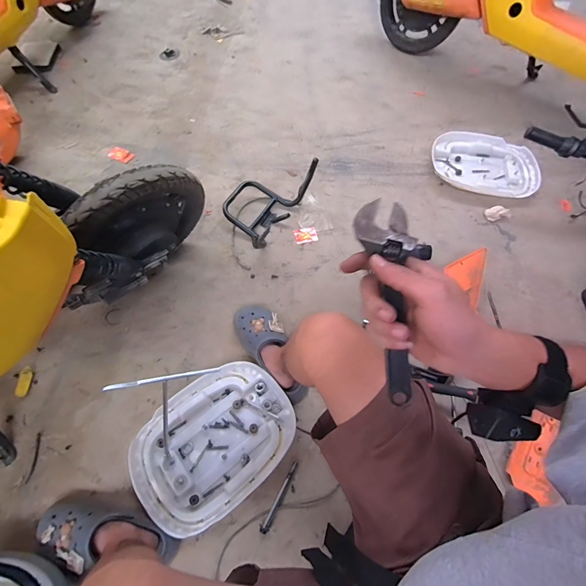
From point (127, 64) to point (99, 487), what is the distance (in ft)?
5.350

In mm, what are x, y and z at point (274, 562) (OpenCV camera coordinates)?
(-36, 544, 657)

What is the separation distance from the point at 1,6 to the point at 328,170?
1291mm

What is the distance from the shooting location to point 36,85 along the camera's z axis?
1.339 meters

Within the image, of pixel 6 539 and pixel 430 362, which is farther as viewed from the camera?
pixel 6 539

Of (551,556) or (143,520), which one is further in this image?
(143,520)

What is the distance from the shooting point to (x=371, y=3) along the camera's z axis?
1.701m

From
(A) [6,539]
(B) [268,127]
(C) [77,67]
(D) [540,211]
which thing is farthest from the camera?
(C) [77,67]

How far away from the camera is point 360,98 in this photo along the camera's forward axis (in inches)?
52.65

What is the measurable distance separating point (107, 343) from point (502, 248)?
1.193 metres

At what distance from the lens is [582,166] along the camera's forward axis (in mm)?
1157

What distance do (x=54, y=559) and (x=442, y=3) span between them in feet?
6.637

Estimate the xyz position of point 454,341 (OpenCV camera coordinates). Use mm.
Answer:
(133, 40, 268)

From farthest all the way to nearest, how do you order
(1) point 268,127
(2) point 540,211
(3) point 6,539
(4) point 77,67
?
(4) point 77,67, (1) point 268,127, (2) point 540,211, (3) point 6,539

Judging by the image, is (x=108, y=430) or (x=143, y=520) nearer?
(x=143, y=520)

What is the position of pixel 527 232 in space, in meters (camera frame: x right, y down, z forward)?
(0.756, -0.195, 1.046)

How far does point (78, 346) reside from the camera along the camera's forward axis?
0.855 m

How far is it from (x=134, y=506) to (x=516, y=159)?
1.558m

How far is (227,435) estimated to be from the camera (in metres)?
0.758

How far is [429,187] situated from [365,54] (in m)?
0.820

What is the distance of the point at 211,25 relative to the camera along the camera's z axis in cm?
158.5

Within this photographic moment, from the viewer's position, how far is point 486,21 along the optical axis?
3.996 feet

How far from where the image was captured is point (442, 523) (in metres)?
0.364
